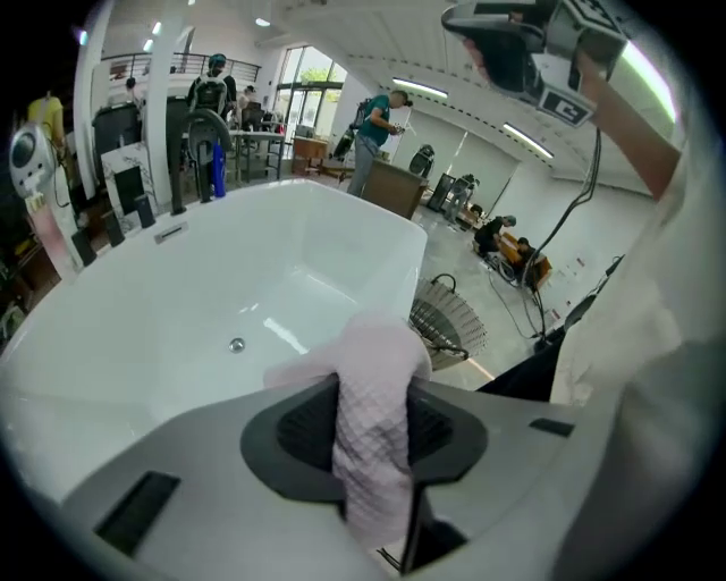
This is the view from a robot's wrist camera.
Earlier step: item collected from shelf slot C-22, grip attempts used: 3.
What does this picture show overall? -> A gripper holds a pale pink cloth over a white bathtub in a large bright room where several people are busy in the background.
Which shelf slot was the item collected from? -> The item was collected from shelf slot C-22.
How far does the basket at [448, 320] lie from the point of view of this shot? In cm, please. -> 83.8 centimetres.
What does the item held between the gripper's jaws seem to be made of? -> It seems to be made of soft, textured fabric.
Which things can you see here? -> Bathtub, cloth, gripper, basket, black tap, blue bottle, tables, people, ceiling lights
